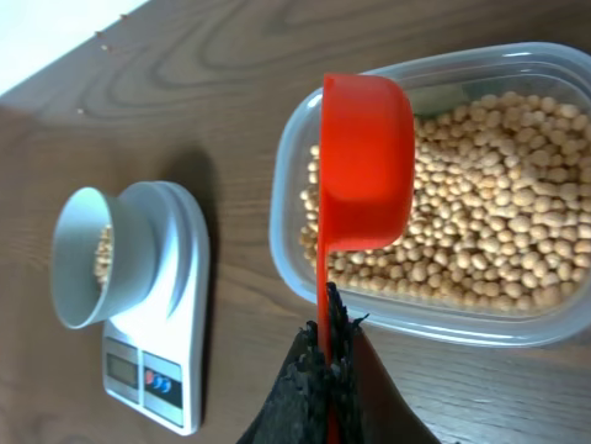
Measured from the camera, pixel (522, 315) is 14.7cm away.
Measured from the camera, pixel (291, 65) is 32.9cm away.
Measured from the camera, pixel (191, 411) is 34.2cm away.
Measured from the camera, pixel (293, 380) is 7.5cm away.
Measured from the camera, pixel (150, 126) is 46.5cm away.
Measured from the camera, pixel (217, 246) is 36.4cm away.
